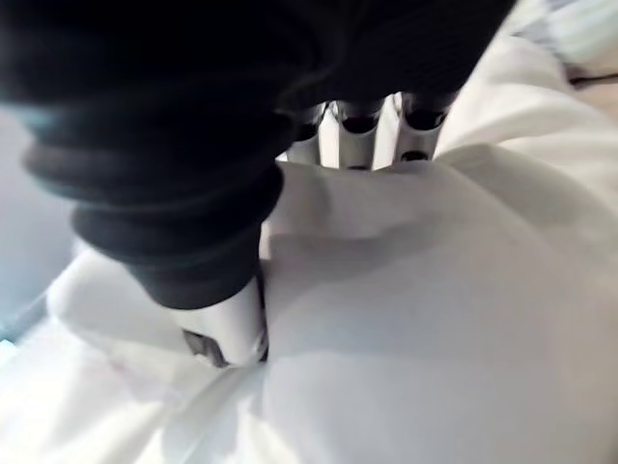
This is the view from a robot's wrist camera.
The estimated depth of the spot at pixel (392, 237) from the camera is 11 centimeters.
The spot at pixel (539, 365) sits 9 centimeters from the camera.
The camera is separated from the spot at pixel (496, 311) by 10 centimeters.
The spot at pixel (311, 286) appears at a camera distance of 10 centimeters.
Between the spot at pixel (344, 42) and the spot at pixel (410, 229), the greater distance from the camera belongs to the spot at pixel (410, 229).
